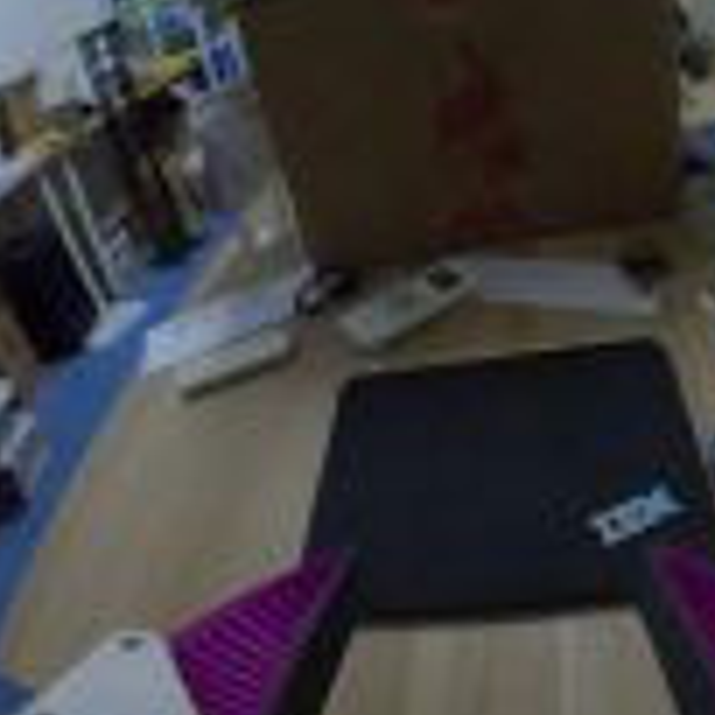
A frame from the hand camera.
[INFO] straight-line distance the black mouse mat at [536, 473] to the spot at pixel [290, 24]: 17.1 in
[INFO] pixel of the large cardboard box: [459, 94]
